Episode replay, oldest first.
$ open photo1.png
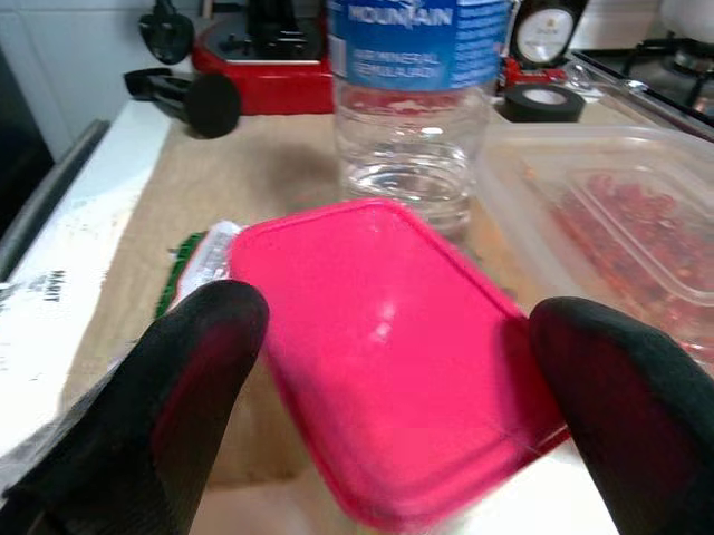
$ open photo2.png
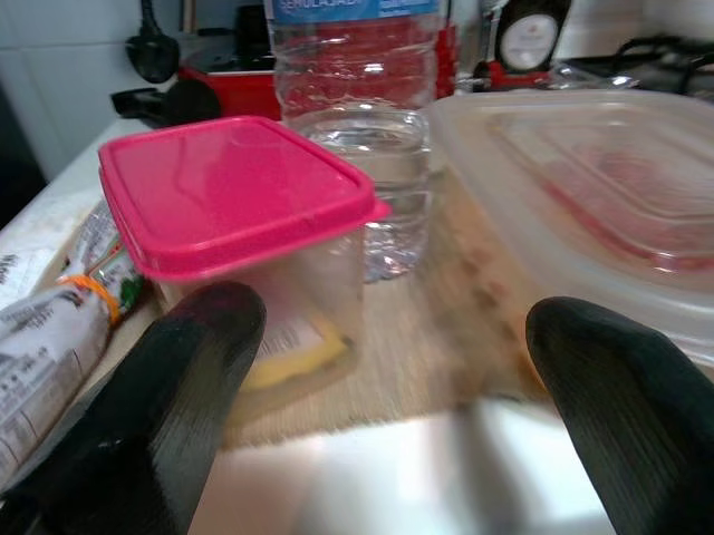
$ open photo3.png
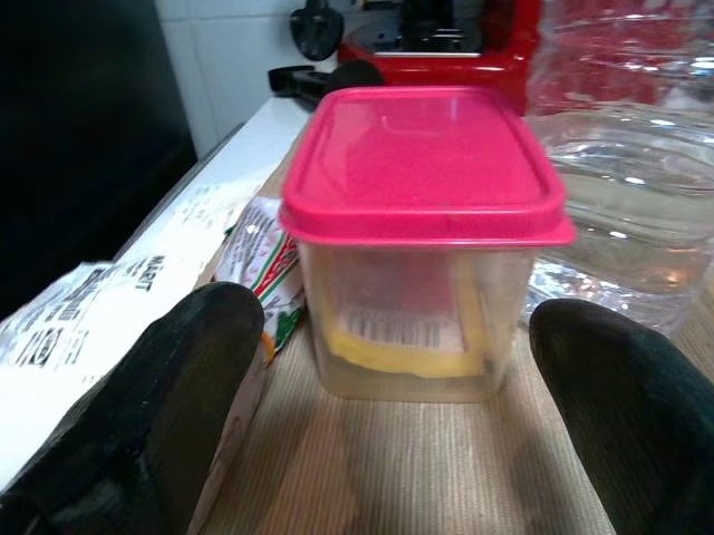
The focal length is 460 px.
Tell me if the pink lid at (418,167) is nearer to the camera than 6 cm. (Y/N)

N.

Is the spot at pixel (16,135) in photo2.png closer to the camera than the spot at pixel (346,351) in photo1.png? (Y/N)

N.

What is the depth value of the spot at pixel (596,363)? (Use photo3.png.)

7.6 cm.

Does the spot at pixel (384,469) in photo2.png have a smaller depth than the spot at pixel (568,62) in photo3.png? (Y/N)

N.

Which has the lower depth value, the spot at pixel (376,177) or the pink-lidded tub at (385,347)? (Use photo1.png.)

The pink-lidded tub at (385,347).

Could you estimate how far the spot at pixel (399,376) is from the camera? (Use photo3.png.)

12.9 cm.

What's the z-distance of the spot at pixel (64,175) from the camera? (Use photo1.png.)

44.7 cm.

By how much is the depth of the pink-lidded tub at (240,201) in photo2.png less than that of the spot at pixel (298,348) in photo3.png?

3.7 cm.

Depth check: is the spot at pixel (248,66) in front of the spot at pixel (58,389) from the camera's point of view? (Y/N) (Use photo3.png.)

N.

